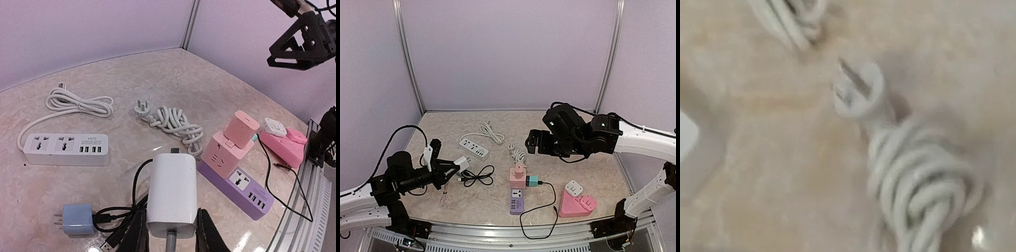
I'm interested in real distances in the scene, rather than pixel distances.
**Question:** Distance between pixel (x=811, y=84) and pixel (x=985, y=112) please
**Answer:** Roughly 115 millimetres.

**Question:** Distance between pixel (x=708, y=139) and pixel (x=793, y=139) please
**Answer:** Roughly 55 millimetres.

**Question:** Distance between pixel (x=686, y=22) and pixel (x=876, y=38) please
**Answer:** Roughly 158 millimetres.

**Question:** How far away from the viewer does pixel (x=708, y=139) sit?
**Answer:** Roughly 390 millimetres.

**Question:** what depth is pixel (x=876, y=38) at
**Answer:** Roughly 397 millimetres.

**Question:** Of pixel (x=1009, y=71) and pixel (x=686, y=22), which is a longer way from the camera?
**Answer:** Pixel (x=686, y=22).

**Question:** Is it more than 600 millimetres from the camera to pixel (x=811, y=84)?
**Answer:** Nope.

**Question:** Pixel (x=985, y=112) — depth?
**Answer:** Roughly 349 millimetres.

